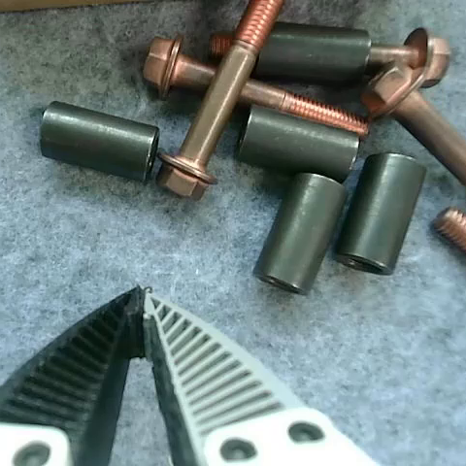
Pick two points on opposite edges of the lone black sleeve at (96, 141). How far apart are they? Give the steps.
Real size ≈ 1.7 cm
Endpoints: (90, 168), (104, 113)
Size in the image = √((104 − 90)² + (168 − 113)²) = 57 px
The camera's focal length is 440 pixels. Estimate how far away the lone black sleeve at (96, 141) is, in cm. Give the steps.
Distance = focal length × real size ÷ size in the image = 440 × 1.7 ÷ 57 = 13.1 cm
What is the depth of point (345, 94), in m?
0.146
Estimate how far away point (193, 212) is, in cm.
14.1
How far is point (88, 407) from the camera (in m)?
0.086
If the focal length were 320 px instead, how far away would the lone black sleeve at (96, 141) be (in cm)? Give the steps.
Distance = focal length × real size ÷ size in the image = 320 × 1.7 ÷ 57 = 9.5 cm
